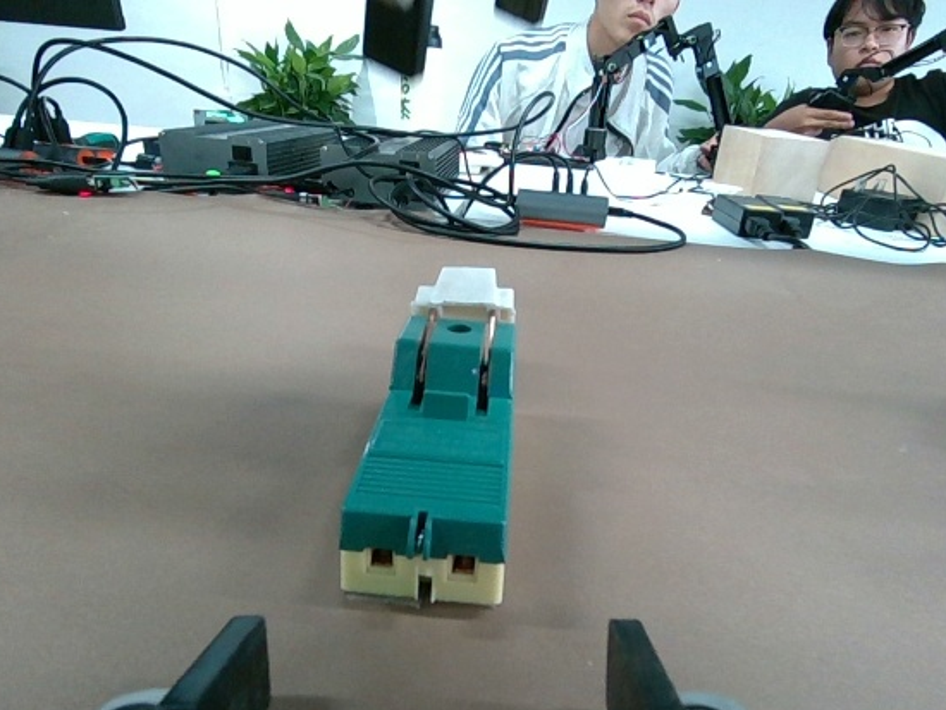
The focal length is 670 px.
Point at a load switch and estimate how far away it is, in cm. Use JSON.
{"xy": [434, 449], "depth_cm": 19.5}
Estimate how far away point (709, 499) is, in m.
0.238
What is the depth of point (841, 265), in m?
0.593
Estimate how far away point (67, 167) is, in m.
0.661
